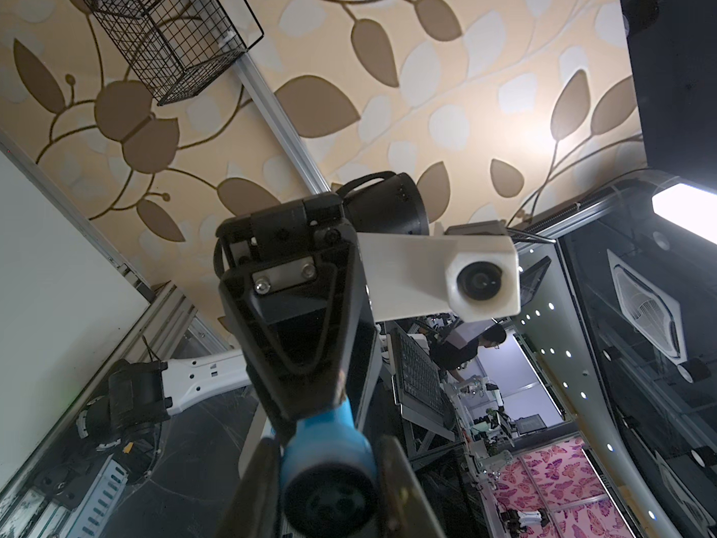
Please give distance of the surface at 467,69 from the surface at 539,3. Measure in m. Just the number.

0.119

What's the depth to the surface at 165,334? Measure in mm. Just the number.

658

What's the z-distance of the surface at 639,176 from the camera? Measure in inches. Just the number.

24.5

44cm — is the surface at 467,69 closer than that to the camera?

no

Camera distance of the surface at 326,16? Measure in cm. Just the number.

51.2

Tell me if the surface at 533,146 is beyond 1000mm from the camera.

no

